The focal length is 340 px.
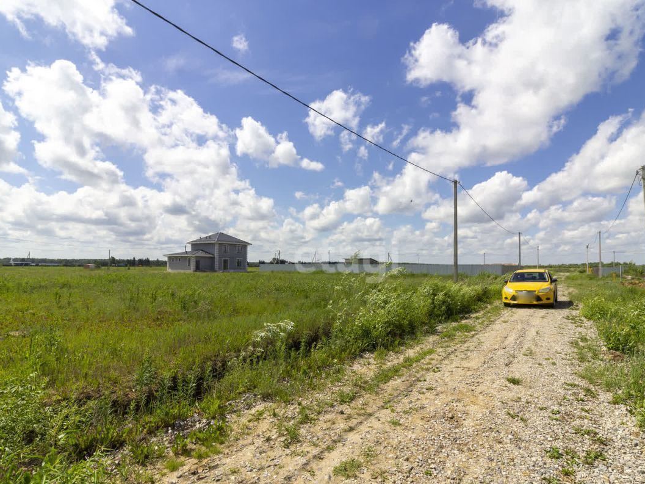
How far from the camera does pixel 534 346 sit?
715 cm

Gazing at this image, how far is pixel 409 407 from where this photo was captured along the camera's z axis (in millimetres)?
4460

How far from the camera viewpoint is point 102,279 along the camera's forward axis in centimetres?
2136

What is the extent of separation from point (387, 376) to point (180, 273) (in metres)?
36.3

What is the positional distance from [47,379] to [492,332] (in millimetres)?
9070

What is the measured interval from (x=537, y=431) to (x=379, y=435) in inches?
68.7

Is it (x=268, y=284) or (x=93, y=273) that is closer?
(x=268, y=284)

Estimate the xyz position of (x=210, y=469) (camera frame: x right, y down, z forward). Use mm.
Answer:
(-1063, 2192, 3381)

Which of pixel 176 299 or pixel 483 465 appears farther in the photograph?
pixel 176 299

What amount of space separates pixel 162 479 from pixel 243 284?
16.2 meters

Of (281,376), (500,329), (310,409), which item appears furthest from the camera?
(500,329)

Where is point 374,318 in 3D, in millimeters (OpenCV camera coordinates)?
(1303, 1923, 8406)

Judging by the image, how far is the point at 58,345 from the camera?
20.6 feet

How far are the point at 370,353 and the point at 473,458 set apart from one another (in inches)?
166

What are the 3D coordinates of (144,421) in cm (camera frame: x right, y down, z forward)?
(-216, 221, 437)

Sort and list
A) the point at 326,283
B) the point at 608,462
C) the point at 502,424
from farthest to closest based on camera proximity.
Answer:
the point at 326,283 → the point at 502,424 → the point at 608,462

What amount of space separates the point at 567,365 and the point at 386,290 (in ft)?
19.5

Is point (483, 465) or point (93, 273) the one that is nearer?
point (483, 465)

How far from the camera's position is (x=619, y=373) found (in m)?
4.92

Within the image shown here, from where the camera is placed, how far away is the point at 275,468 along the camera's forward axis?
3.28 meters

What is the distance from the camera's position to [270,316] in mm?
9050

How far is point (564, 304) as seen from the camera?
45.1ft

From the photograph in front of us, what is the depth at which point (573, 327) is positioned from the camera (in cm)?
907
